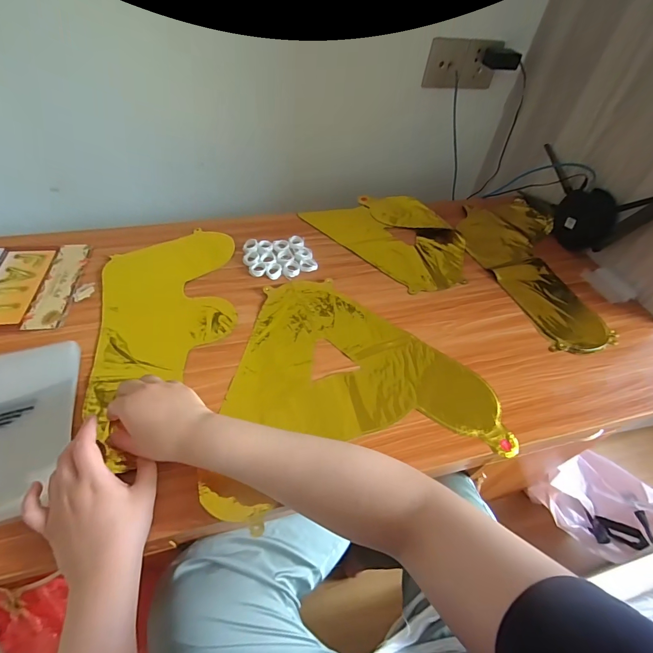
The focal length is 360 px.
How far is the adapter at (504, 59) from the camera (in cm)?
77.9
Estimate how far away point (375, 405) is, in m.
0.52
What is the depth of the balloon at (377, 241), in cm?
73.4
